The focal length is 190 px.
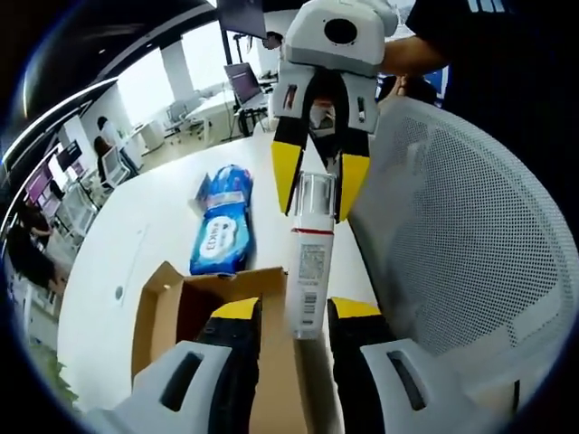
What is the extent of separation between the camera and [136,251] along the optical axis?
40.3 cm

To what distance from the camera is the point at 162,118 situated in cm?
364.3

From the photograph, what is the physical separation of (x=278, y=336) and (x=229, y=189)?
13.15 inches

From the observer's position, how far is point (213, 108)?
5.861 ft

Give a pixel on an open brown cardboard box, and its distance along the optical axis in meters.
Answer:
(173,312), 0.207 meters

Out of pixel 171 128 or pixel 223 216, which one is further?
pixel 171 128

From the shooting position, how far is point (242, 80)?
77.6 centimetres

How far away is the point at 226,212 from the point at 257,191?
0.383 feet

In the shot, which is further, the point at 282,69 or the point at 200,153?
the point at 200,153

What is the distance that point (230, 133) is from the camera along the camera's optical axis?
2.72m

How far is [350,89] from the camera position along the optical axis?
0.415 feet

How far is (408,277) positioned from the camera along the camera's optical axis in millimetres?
241

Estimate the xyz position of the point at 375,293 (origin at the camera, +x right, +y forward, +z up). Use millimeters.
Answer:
(147, 311, -144)

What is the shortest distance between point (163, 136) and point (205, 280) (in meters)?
5.22

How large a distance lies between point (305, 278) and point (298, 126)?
4.12 inches

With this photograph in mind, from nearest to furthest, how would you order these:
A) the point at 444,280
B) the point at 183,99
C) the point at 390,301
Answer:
the point at 444,280 < the point at 390,301 < the point at 183,99

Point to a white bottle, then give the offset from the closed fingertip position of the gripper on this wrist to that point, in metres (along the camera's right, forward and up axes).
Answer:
(309, 271), offset (0.011, -0.005, 0.014)

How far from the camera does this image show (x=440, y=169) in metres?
0.19

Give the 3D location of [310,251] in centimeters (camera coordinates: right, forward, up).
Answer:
(0.9, 12.0, -2.3)

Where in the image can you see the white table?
(127, 244)
